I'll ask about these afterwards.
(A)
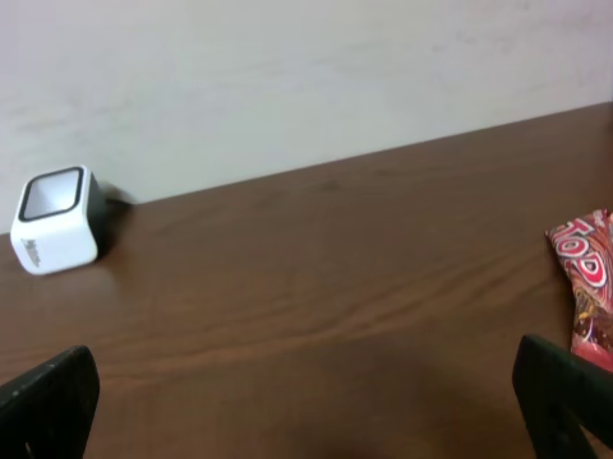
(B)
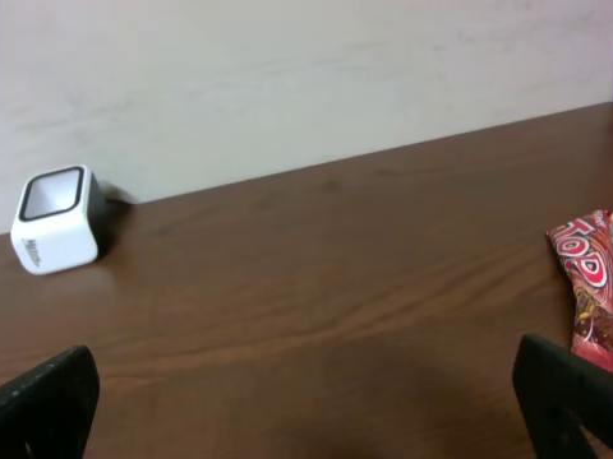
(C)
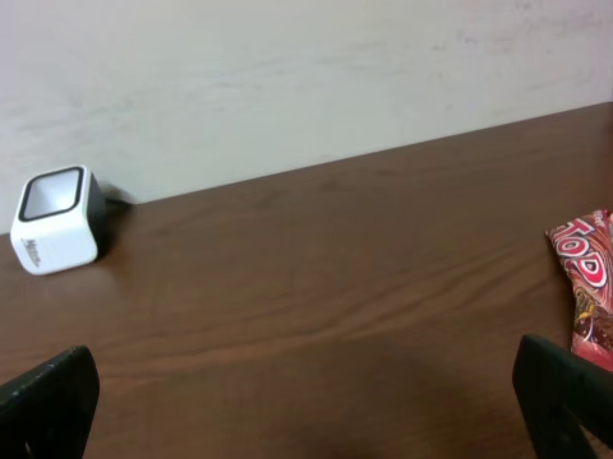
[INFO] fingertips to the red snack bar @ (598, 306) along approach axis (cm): 16
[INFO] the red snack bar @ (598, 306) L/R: right
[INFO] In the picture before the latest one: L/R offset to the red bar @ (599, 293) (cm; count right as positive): 21
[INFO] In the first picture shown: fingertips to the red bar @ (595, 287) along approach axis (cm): 17
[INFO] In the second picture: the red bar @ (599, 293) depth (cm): 28
